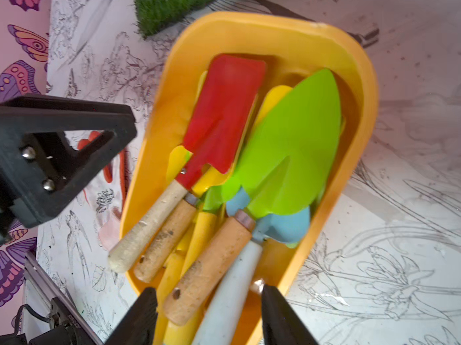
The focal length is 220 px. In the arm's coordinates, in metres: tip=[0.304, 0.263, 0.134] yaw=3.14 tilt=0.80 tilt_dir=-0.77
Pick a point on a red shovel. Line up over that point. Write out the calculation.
Red shovel: pixel (215, 131)
Going straight down, the gripper lands at: (286, 249)
Offset right in the picture ~ -0.050 m
Offset up in the picture ~ 0.090 m
Picture right, in the arm's axes = (cos(yaw), sin(yaw)) = (cos(3.14), sin(3.14)) = (-1.000, 0.002)
Picture up, in the arm's axes = (-sin(yaw), cos(yaw)) = (-0.002, -1.000)
Move = offset right * picture right + offset up * picture up = -0.050 * (-1.000, 0.002) + 0.090 * (-0.002, -1.000) = (0.050, -0.090) m
New position = tip + move = (0.304, 0.263) + (0.050, -0.090) = (0.354, 0.173) m
Length of the move = sqrt(0.050**2 + (-0.090)**2) = 0.103 m
Already lined up (within 0.02 m)? 0.103 >= 0.02, so no
